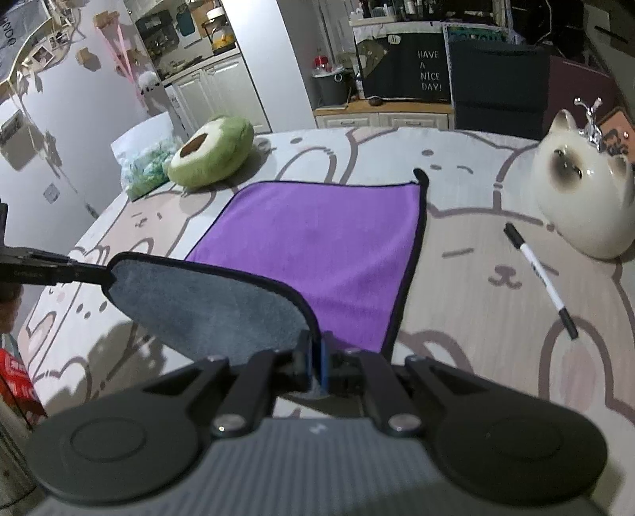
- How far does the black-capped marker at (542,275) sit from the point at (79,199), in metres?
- 1.249 metres
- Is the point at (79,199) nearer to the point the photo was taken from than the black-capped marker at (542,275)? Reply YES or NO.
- NO
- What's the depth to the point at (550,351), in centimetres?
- 18.9 centimetres
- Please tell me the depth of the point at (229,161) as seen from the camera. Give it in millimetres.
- 468 millimetres
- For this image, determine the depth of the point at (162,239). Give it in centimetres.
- 45.2 centimetres
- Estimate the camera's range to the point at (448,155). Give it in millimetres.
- 397 millimetres
